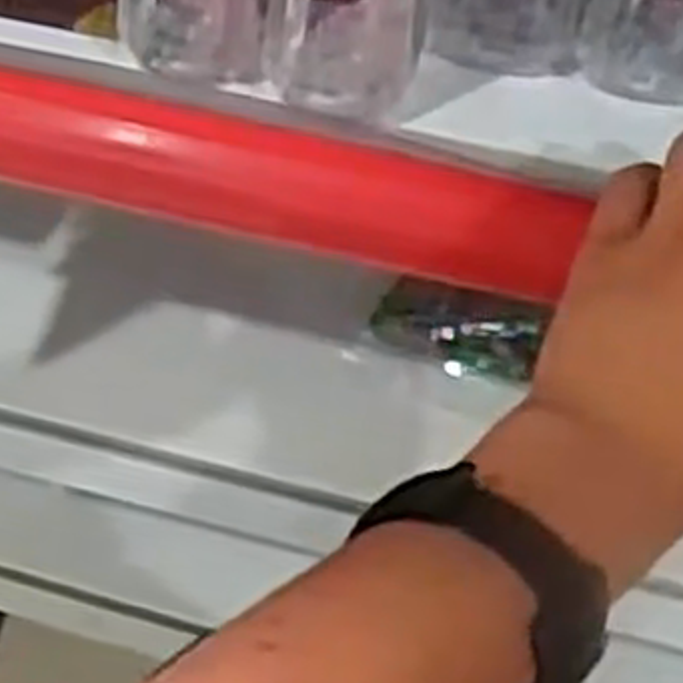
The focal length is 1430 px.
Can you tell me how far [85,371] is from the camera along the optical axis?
0.821 m

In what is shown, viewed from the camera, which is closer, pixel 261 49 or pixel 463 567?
pixel 463 567

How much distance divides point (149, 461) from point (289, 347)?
0.105 meters

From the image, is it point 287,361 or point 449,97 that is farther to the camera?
point 287,361

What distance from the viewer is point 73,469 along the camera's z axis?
825 mm

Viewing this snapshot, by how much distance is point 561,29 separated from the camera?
1.746ft

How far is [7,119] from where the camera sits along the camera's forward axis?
1.878 feet

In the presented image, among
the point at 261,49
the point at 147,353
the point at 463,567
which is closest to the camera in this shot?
the point at 463,567

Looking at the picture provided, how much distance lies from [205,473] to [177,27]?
365 mm

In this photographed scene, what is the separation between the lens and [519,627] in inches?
14.35

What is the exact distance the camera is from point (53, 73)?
22.04 inches

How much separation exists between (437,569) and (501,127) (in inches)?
9.25

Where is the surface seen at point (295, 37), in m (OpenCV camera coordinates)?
(-0.016, -0.106, 0.494)

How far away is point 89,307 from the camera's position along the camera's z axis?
2.724ft

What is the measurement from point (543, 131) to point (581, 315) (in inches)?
3.99

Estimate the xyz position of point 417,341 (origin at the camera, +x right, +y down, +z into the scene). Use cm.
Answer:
(4.3, 0.0, 82.5)

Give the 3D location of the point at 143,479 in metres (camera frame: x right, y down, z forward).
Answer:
(-0.115, 0.080, 0.826)

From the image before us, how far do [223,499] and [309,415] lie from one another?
70mm

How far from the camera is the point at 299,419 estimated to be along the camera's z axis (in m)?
0.821

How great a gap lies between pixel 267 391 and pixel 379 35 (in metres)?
0.363

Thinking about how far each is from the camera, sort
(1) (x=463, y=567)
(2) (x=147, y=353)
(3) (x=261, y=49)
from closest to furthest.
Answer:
(1) (x=463, y=567)
(3) (x=261, y=49)
(2) (x=147, y=353)

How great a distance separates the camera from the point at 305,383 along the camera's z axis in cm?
82.5
